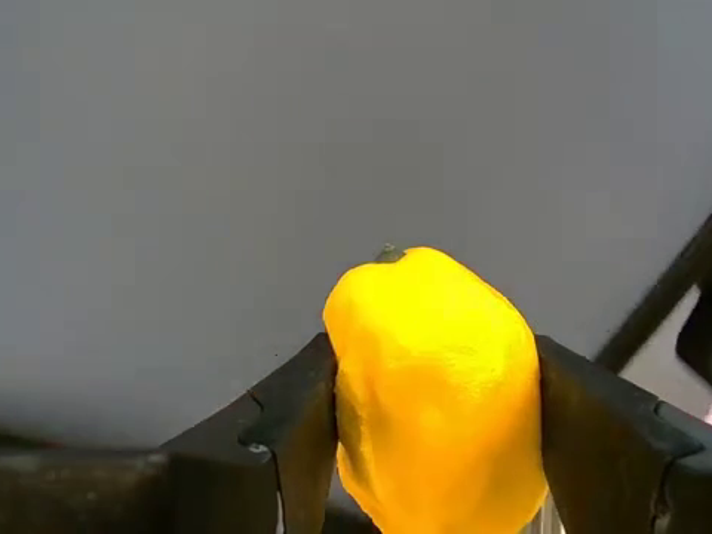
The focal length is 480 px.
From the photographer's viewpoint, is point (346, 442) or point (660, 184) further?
point (660, 184)

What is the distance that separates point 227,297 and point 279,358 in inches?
1.41

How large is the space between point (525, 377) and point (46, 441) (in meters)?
0.20

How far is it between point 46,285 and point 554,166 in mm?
195

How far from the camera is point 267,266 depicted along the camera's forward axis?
0.607 ft

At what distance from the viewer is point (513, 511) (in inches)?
3.36

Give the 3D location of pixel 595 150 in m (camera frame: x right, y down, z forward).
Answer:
(0.096, -0.047, 0.189)

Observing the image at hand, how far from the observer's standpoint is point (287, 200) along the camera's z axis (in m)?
0.18

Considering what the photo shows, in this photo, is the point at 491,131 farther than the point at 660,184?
No

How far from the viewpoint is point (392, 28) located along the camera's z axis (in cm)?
15.7

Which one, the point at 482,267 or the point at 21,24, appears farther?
the point at 482,267

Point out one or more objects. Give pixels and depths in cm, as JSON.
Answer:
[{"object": "lemon", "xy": [435, 389], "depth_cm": 8.2}]

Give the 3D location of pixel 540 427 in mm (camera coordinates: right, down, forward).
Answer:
(33, 29, 84)

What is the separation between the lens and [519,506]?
8.5 centimetres

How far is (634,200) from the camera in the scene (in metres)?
0.20

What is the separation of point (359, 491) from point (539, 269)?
15.1 centimetres

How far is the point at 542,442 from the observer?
0.273ft

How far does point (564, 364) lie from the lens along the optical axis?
0.08 m
